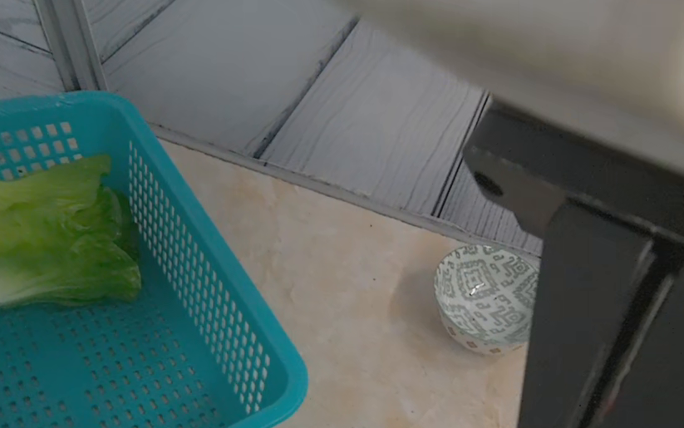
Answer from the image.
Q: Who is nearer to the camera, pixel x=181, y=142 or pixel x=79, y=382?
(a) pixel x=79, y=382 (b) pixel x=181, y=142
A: a
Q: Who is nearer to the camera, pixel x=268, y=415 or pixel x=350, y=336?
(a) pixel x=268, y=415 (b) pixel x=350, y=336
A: a
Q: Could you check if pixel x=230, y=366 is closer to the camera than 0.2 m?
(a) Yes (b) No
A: b
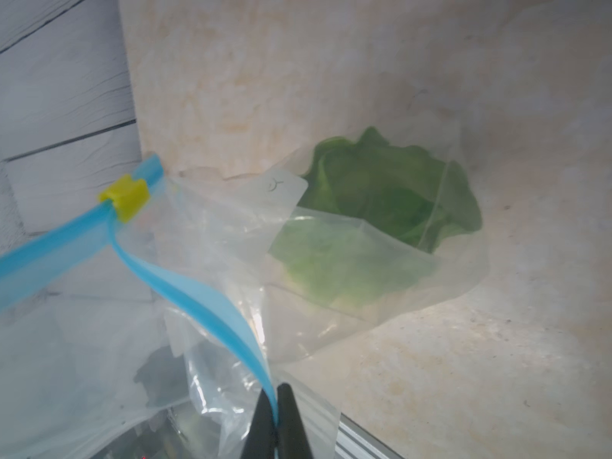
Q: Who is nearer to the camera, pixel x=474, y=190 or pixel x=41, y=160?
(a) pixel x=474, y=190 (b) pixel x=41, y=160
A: a
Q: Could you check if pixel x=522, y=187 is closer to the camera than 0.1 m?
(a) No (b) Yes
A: a
